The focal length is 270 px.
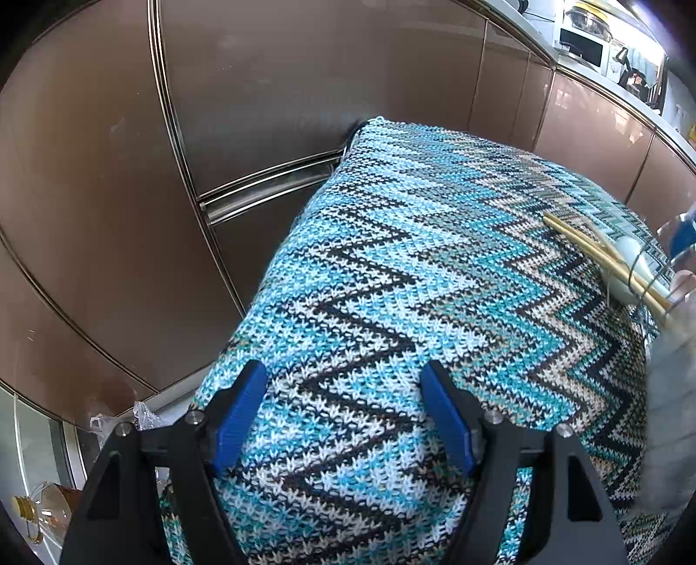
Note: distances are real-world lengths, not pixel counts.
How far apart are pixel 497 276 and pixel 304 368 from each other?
5.17 inches

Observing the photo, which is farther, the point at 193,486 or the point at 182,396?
the point at 182,396

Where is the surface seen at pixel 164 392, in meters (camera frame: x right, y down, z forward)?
(-0.384, 0.213, 0.446)

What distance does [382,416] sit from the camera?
4.06 inches

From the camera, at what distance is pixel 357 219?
7.15 inches

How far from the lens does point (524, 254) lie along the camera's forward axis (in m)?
0.168

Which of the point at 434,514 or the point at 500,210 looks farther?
the point at 500,210

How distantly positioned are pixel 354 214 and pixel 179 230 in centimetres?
23.1

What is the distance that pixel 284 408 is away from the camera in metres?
0.105

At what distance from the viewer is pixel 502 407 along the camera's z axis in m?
0.102

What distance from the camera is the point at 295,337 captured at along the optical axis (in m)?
0.126

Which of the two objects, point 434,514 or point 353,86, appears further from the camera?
point 353,86

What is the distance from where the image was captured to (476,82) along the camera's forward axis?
378 mm

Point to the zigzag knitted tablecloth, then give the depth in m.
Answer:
(391, 283), 0.149 m

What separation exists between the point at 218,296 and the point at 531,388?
1.354 feet

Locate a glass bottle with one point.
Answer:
(39, 512)

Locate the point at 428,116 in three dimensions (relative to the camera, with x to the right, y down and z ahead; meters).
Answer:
(0.152, -0.320, 0.390)

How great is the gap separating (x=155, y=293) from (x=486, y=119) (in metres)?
0.771

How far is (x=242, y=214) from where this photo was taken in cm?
32.1
